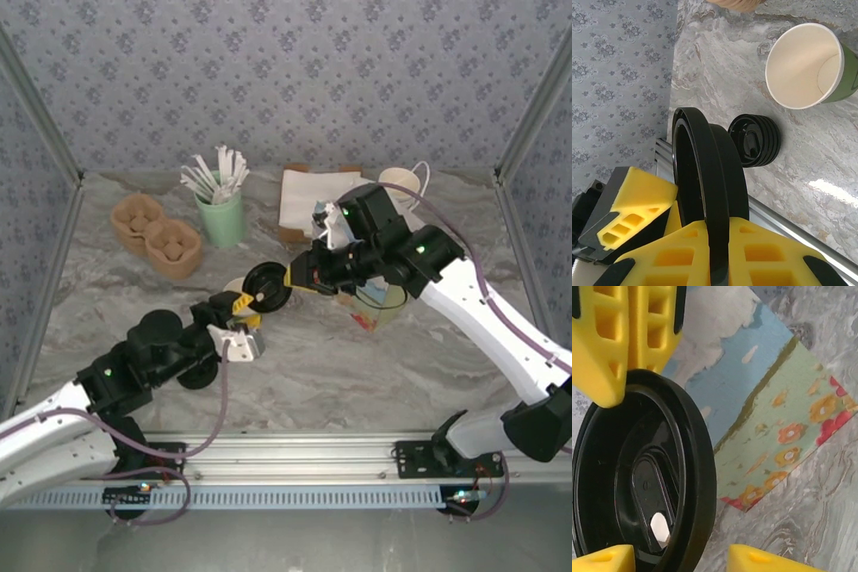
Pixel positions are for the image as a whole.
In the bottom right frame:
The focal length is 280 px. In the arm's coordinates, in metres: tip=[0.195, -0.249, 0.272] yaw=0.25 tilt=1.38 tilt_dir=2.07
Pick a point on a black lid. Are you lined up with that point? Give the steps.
Black lid: pixel (648, 483)
Going straight down, the gripper lands at: (680, 560)
Error right in the image ≈ -0.007 m
Error up in the image ≈ 0.033 m
Image right, in the arm's axes = (cos(yaw), sin(yaw)) = (cos(0.25), sin(0.25)) = (0.969, 0.247)
Image up, in the arm's axes = (-sin(yaw), cos(yaw)) = (-0.247, 0.969)
Move = error right · image right + error up · image up = -0.007 · (0.969, 0.247) + 0.033 · (-0.247, 0.969) = (-0.015, 0.030) m
New position = tip + move = (0.195, -0.249) + (-0.015, 0.030) = (0.180, -0.219) m
Length of the move = √((-0.015)² + 0.030²) = 0.034 m
Lined up (within 0.02 m)? 0.034 ≥ 0.02, so no
